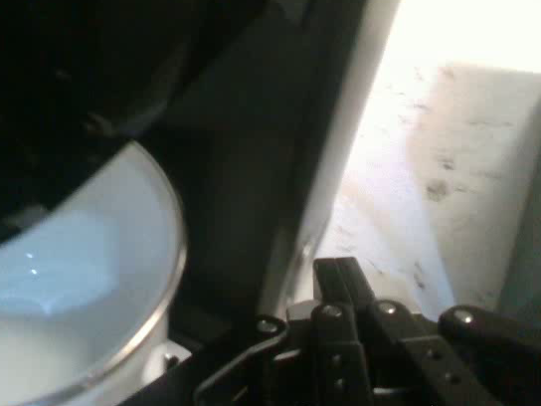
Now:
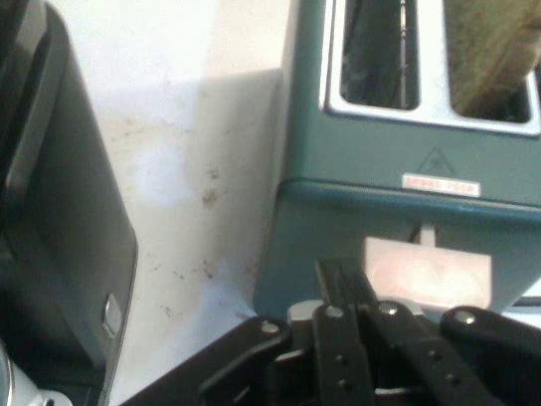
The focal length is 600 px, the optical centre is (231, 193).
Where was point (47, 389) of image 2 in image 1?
[174, 341]
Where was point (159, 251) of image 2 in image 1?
[356, 230]
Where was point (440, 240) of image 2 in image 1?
out of view
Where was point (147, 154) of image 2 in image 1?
[364, 115]
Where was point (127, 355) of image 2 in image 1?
hidden
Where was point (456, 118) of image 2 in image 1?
out of view
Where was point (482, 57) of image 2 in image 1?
out of view
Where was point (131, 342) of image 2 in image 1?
hidden
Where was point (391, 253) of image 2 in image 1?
out of view
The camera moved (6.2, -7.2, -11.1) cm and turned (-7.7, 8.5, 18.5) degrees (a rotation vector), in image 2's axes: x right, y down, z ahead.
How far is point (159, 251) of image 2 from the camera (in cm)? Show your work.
Same point in image 1: (356, 230)
Lens distortion: small
With the camera's turn undone = (356, 230) rotated by (7.7, -8.5, -18.5) degrees = (259, 124)
Shift in y = 124 - 251 = -127 px
Pixels from centre = 124 - 193 = -69 px
Depth = (focal length · move down - pixels from centre · move ahead) / shift = (600 · (-7.2) - (-69) · (-11.1)) / (-127) = (-4320 - 765.9) / (-127) = -5085.9 / (-127) = 40.0 cm
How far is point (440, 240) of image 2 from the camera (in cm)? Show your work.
Same point in image 1: out of view, so can't triangulate
Estimated depth ≈ 25.6 cm
